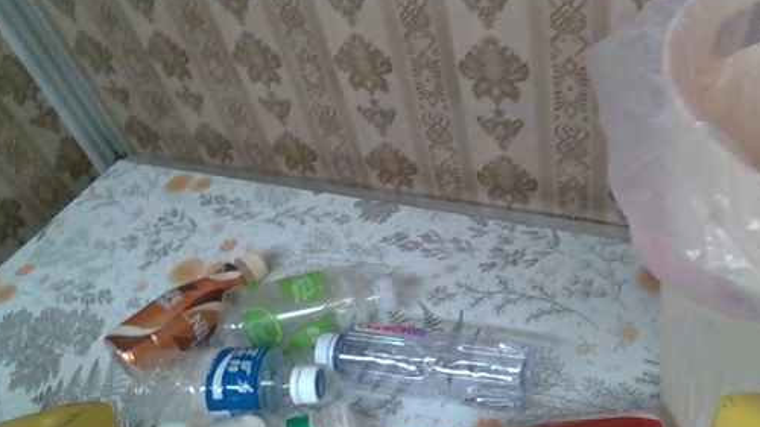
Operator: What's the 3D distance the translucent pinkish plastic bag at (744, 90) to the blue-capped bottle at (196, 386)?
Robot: Approximately 470 millimetres
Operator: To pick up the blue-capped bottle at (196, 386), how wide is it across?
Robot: Approximately 54 millimetres
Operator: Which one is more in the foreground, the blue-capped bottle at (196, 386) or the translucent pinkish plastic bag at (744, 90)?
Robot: The translucent pinkish plastic bag
